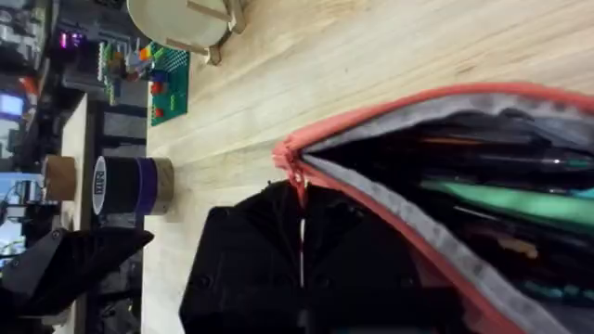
If I'm looking through this camera, how far away is the surface at (69,158) in m? Answer in JSON.
=> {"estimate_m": 1.91}
So how far away from us is the surface at (49,57) in this picture in m? Answer in JSON.
=> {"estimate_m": 4.64}
Which object, the surface at (44,18) or the surface at (164,57), has more distance to the camera? Answer in JSON.
=> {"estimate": "surface at (44,18)"}
is the surface at (463,200) more distant from the lens than the surface at (46,137)
Answer in JSON.
=> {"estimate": false}
how far apart the surface at (49,57) and the surface at (69,158)
(Unit: m) Answer in JSON.
=> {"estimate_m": 3.75}
